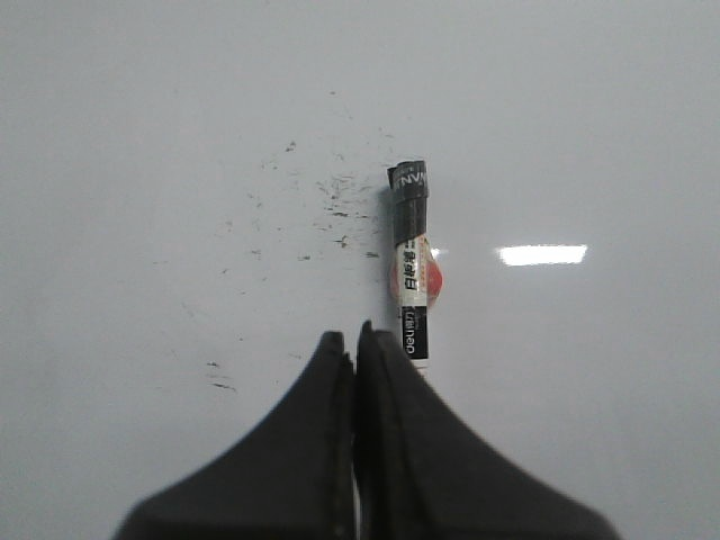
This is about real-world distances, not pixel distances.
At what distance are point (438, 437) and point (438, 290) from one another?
23.4 centimetres

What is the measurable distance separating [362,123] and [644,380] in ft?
0.721

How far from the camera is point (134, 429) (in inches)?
12.63

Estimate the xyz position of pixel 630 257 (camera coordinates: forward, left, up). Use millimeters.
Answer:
(322, -156, -7)

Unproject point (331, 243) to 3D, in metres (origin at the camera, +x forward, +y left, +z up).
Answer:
(0.326, 0.018, 0.001)

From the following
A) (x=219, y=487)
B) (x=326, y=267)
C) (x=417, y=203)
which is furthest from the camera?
(x=326, y=267)

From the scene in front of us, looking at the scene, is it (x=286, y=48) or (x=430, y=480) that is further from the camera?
(x=286, y=48)

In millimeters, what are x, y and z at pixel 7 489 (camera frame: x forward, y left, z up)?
(322, 206, -142)

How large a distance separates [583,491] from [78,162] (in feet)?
1.150

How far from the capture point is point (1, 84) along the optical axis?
34.4cm

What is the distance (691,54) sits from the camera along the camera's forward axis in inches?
13.11

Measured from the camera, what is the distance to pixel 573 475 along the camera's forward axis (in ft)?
1.025

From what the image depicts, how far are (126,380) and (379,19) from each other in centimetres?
26.3

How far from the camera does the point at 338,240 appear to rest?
0.326 m

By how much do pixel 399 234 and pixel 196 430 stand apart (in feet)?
0.534

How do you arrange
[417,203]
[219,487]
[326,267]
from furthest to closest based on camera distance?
[326,267], [417,203], [219,487]

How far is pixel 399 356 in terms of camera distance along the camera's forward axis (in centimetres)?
11.0

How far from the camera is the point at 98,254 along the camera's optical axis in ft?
1.078

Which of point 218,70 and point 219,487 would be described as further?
point 218,70

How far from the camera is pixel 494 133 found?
0.331 metres

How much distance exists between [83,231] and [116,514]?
0.541ft

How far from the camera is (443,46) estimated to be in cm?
33.7

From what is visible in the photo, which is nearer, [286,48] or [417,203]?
[417,203]
